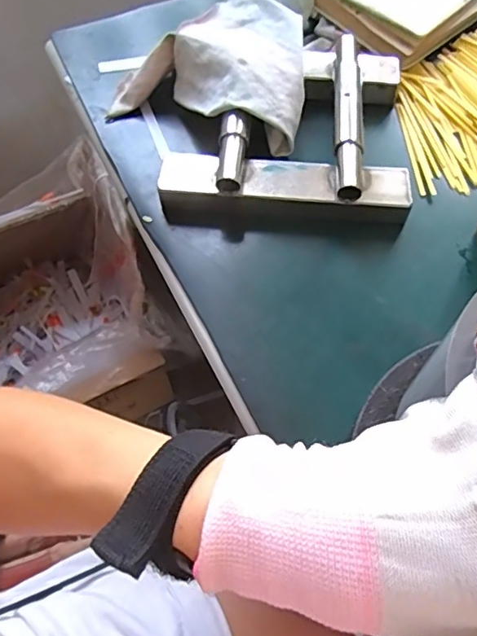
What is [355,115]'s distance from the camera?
1.408 feet

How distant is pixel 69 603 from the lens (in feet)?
1.554

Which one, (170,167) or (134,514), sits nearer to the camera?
(134,514)

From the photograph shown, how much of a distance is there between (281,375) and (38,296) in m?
0.753

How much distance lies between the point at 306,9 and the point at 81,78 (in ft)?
0.765

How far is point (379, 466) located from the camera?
190 millimetres

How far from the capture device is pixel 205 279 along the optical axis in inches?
16.21

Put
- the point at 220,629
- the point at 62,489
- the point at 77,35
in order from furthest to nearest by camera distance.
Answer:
the point at 77,35
the point at 220,629
the point at 62,489

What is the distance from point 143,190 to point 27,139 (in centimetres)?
77.8

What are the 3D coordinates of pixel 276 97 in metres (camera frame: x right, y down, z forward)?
(0.031, -0.181, 0.433)

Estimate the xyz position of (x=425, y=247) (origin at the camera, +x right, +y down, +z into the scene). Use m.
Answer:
(0.147, -0.056, 0.417)

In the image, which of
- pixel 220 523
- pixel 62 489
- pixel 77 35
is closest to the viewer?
pixel 220 523

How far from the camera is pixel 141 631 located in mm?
446

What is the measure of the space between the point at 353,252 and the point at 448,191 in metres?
0.104

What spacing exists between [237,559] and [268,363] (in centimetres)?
19.6

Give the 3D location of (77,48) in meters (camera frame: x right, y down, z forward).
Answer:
(-0.158, -0.265, 0.523)

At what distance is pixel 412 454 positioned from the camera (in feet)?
0.605

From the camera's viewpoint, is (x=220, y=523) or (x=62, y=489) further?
(x=62, y=489)

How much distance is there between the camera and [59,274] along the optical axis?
1.086 meters

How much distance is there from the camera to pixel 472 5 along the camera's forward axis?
51.6 cm

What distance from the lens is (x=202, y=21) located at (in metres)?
0.466

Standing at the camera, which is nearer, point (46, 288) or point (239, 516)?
point (239, 516)

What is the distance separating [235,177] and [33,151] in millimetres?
871
